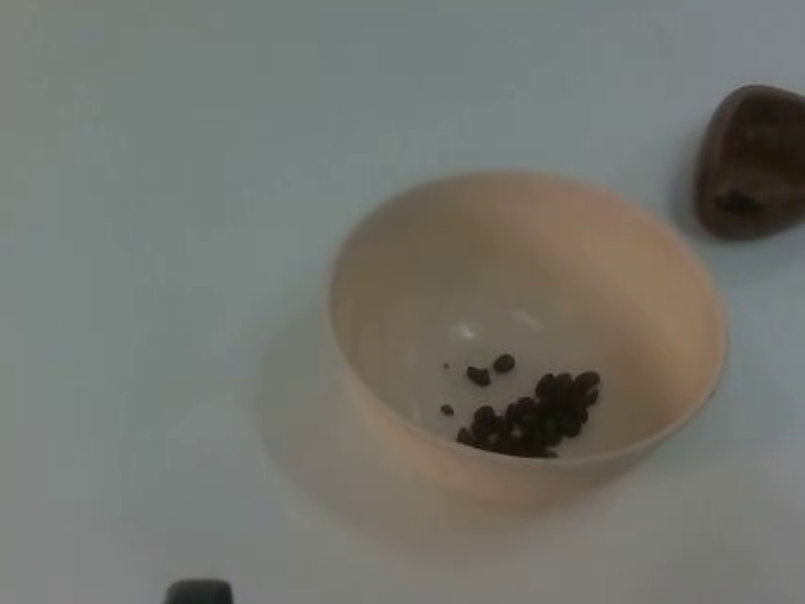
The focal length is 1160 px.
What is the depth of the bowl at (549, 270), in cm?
44.9
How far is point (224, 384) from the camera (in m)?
0.495
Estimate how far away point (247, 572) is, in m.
0.437
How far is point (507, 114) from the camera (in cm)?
60.6
